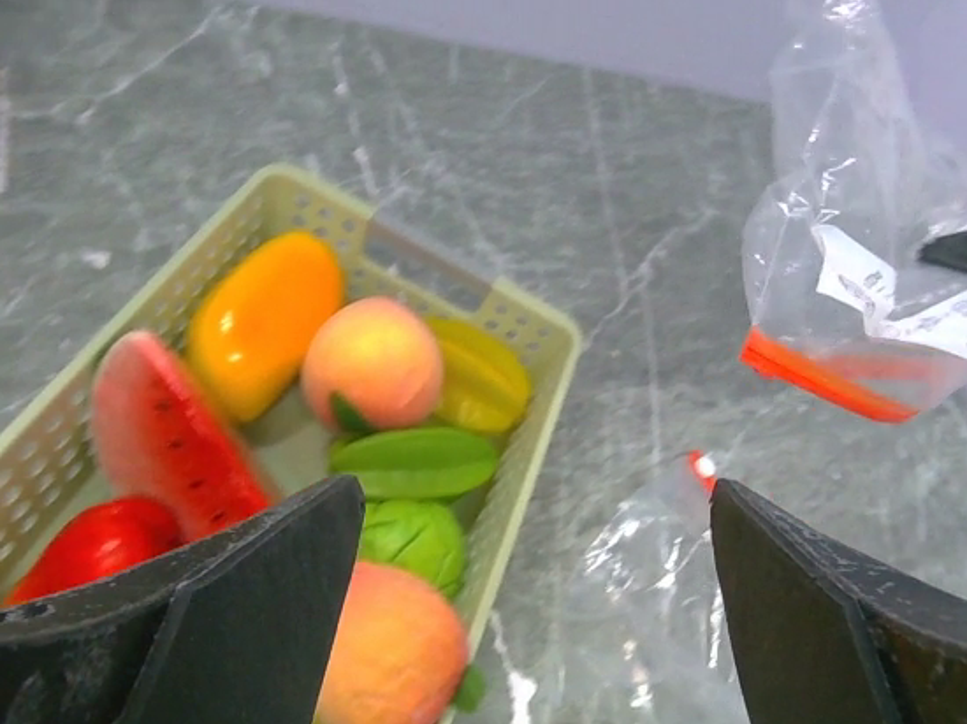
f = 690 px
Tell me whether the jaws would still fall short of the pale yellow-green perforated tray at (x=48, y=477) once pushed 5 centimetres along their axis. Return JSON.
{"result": true}
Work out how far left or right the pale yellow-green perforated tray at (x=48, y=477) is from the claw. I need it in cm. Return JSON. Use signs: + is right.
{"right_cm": -23.1}
